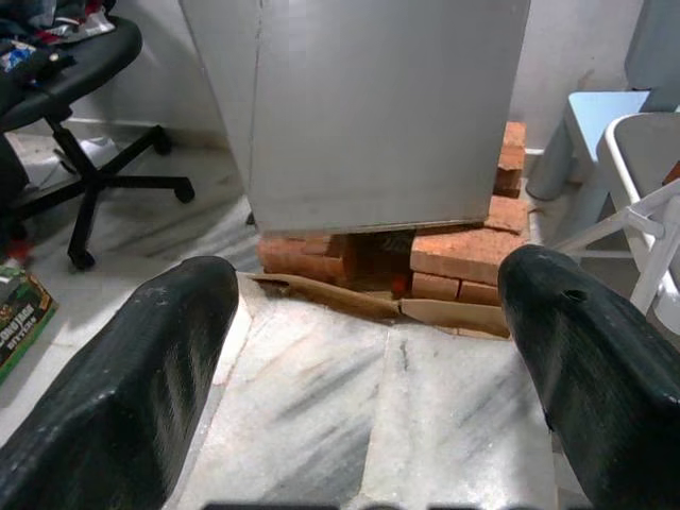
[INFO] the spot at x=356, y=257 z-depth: 100.6 centimeters.
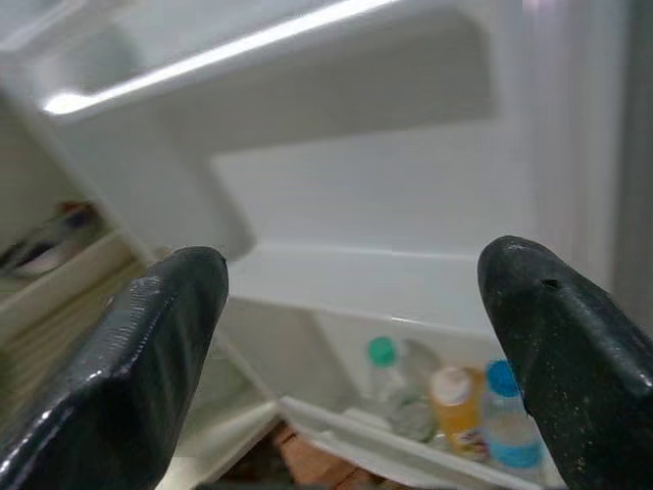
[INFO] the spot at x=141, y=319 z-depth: 6.5 centimeters.
